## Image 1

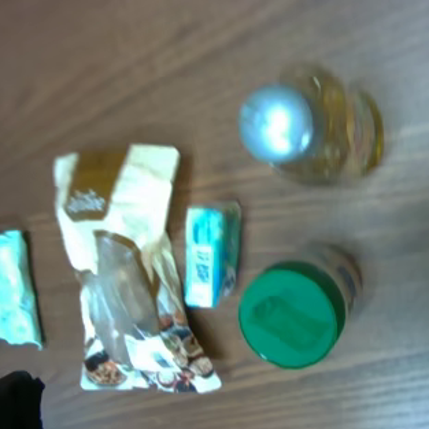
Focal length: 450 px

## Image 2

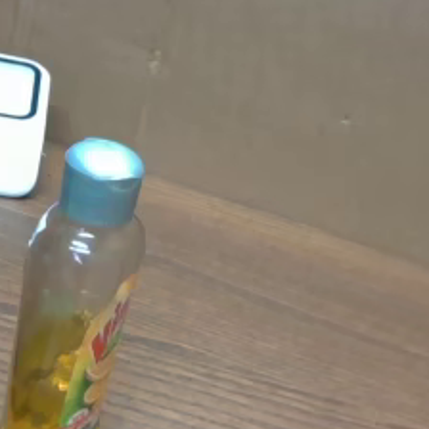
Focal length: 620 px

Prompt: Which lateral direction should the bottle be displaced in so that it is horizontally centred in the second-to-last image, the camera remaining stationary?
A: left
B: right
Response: A

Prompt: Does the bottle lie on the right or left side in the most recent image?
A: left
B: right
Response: A

